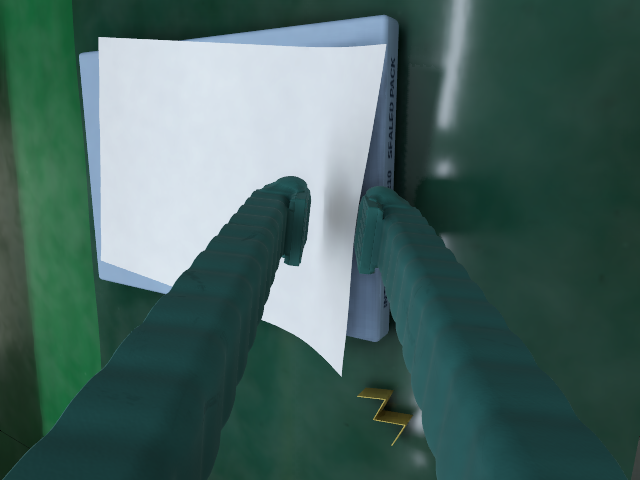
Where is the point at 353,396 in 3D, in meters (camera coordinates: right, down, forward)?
(0.026, 0.123, 0.394)

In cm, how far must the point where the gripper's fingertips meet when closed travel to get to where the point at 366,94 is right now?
7.8

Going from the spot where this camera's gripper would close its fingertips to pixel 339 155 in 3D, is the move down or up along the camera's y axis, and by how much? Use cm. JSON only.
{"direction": "up", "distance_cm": 4.4}

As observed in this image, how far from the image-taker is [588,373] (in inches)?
11.93

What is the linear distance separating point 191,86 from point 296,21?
97 mm

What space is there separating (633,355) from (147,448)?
0.297 m

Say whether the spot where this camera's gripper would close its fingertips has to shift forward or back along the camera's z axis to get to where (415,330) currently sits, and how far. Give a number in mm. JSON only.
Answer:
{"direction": "back", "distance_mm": 140}

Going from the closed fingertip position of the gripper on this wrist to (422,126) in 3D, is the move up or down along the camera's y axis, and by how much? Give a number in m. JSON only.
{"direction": "up", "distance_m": 0.064}

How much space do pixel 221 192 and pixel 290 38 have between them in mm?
128

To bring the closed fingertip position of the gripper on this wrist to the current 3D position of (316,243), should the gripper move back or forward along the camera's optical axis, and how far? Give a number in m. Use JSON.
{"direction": "forward", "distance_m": 0.049}

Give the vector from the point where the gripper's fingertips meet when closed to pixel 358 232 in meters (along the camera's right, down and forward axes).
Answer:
(0.015, 0.006, -0.003)

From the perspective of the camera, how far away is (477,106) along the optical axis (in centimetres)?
30.9

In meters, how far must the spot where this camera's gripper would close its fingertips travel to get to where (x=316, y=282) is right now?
0.067

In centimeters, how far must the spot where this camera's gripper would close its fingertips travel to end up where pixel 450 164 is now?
8.8

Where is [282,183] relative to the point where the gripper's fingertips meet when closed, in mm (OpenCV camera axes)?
(-29, -22, -13)

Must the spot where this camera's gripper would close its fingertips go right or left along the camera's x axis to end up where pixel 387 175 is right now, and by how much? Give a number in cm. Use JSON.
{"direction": "right", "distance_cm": 3.7}

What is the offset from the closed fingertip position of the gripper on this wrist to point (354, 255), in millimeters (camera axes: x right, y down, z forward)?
(16, 21, 43)

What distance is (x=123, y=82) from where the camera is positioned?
433 mm

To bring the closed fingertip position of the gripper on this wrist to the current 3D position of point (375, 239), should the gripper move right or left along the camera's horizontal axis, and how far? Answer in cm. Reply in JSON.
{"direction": "right", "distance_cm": 2.2}

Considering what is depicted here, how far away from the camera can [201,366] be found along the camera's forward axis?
0.338 feet
